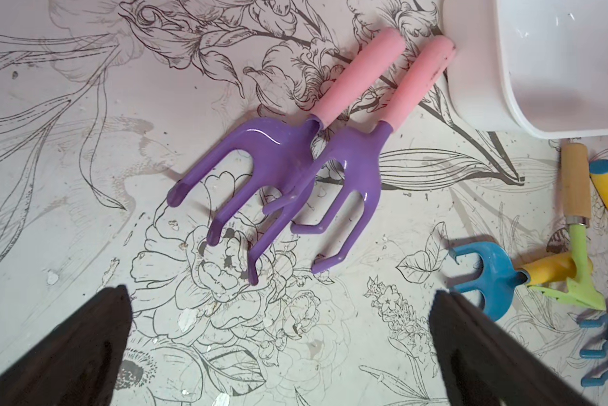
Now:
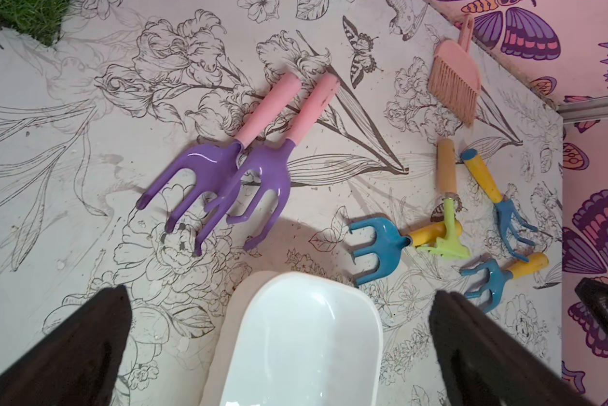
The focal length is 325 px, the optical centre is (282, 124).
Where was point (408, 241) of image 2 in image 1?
[523, 278]
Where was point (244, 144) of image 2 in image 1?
[324, 124]
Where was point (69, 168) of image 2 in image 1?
[73, 134]
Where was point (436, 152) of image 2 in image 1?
[559, 159]
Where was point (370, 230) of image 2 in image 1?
[475, 258]
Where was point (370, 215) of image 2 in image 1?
[475, 238]
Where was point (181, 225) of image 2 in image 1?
[228, 232]
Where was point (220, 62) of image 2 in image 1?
[295, 3]
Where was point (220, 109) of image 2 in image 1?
[291, 70]
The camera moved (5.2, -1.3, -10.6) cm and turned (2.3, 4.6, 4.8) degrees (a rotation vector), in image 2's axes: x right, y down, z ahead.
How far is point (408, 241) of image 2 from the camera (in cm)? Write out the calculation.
Same point in image 1: (523, 278)
Lens distortion: small, but non-square pixels can throw off triangulation
Depth by eye ≈ 43.6 cm
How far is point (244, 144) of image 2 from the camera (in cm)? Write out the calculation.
Same point in image 1: (324, 124)
Lens distortion: small
With the camera's turn undone = (324, 124) rotated by (-2.3, -4.6, -4.8) degrees = (298, 135)
Disparity in x = 298 − 244 = 54 px
Pixels from centre = 298 − 282 = 16 px
Depth = (focal length × move right − pixels from centre × move ahead) ÷ disparity = (325 × 5.2 − 16 × (-10.6)) ÷ 54 = (1690 − (-169.6)) ÷ 54 = 1859.6 ÷ 54 = 34.4 cm
